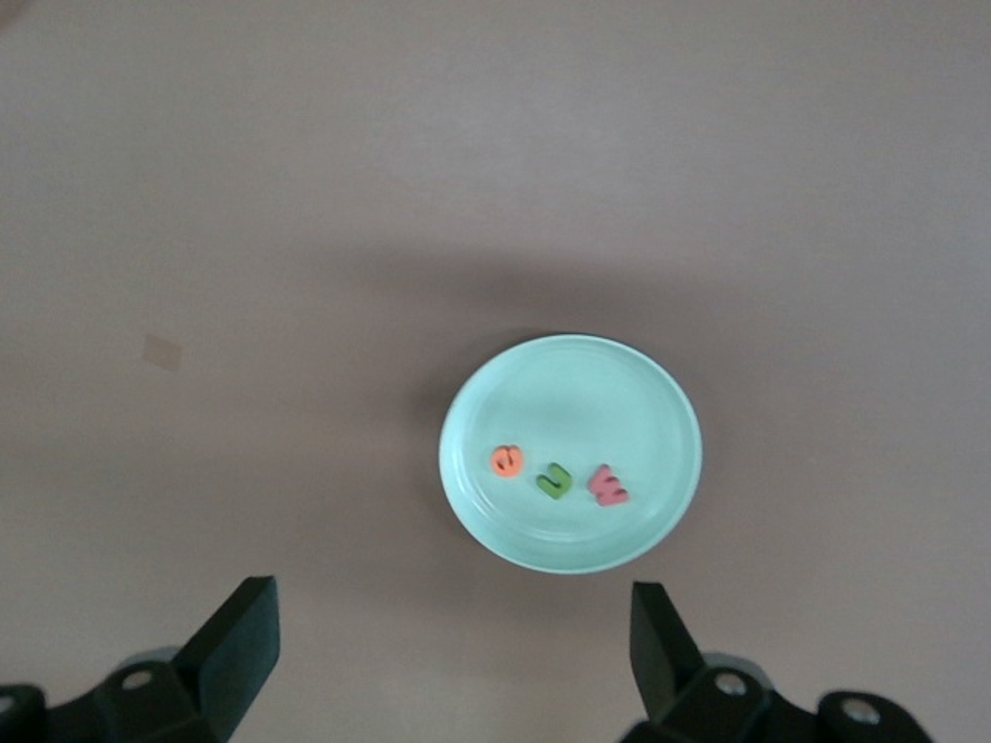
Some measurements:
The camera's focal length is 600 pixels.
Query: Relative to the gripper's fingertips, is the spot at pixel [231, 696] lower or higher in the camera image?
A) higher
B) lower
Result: B) lower
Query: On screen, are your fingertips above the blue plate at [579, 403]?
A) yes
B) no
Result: B) no
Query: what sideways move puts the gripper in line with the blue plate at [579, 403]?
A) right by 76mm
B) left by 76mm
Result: A) right by 76mm
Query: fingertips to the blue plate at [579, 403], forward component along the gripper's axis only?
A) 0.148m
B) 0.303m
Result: B) 0.303m
